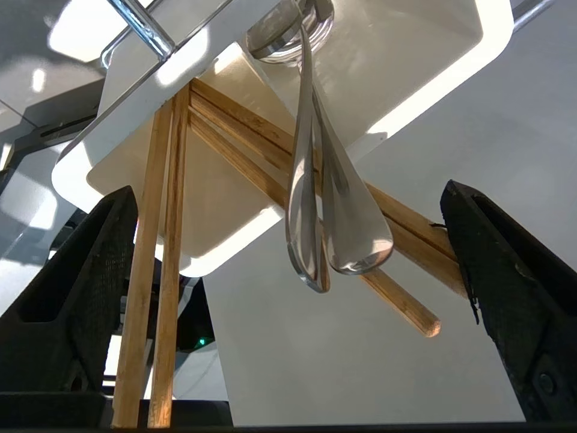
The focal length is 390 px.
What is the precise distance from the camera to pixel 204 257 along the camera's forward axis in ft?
0.588

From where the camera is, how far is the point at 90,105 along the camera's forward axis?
0.676 m

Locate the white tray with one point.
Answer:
(452, 71)

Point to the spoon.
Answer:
(356,234)

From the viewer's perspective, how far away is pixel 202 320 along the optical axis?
75.2 centimetres

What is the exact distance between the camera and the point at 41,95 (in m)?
0.640

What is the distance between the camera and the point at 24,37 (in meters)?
0.586

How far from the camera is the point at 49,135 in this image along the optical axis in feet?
1.571
